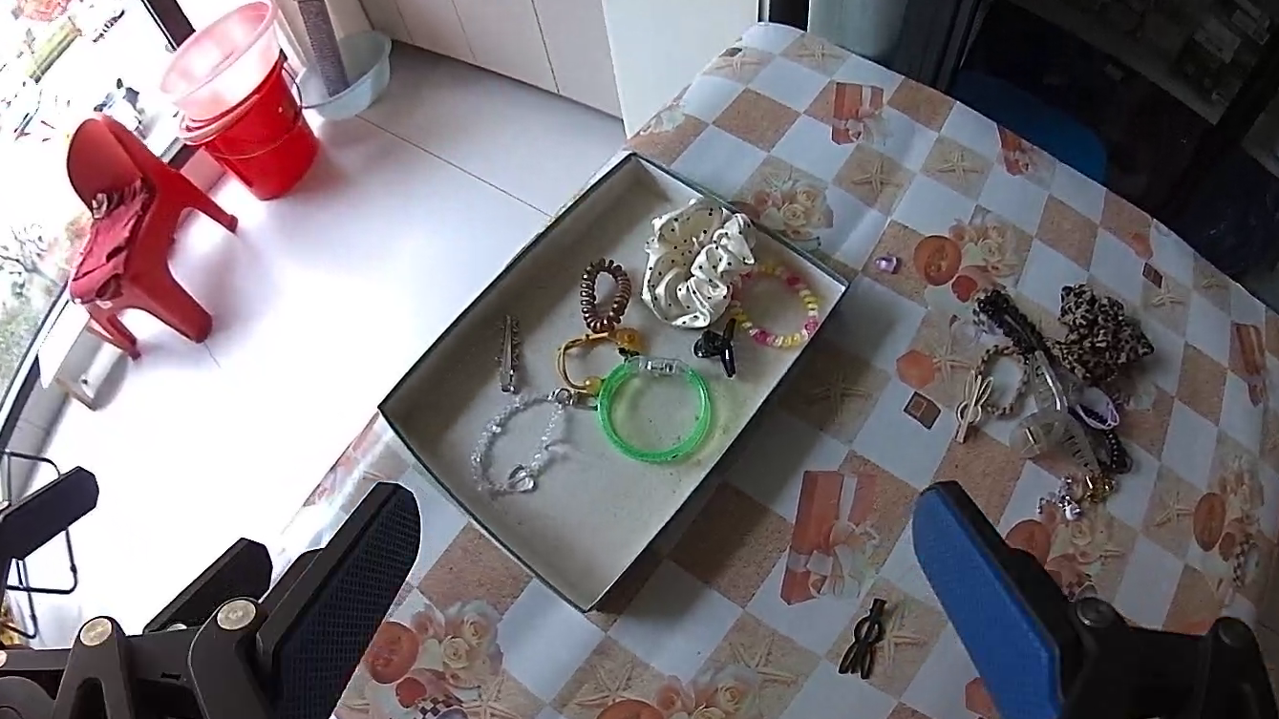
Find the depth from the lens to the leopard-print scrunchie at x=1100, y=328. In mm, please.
373 mm
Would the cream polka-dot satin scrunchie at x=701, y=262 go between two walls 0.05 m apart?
No
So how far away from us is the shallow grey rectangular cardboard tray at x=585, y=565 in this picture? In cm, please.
36.9 cm
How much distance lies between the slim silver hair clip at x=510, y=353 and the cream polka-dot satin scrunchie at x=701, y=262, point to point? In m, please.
0.157 m
